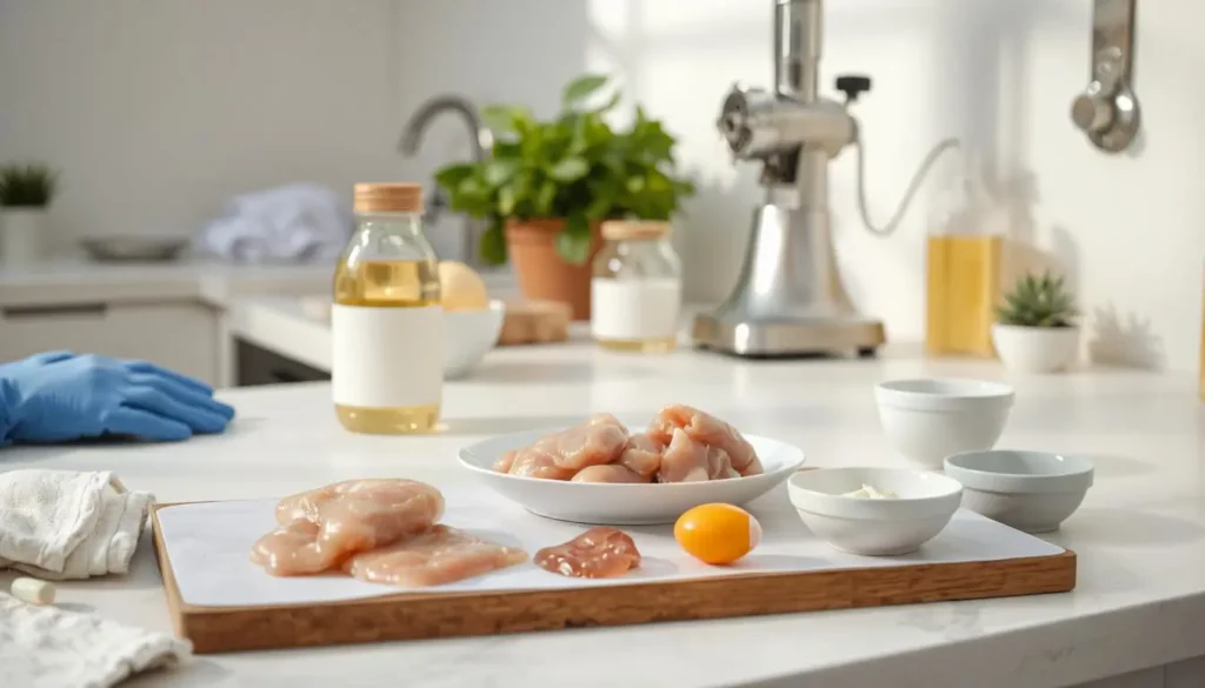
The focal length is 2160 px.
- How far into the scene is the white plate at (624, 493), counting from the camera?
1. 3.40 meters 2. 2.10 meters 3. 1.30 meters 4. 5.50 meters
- 3
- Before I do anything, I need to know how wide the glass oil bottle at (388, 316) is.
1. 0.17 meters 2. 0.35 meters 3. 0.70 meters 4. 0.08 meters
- 4
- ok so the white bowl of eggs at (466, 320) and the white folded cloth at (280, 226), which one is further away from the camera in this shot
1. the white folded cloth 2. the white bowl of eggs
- 1
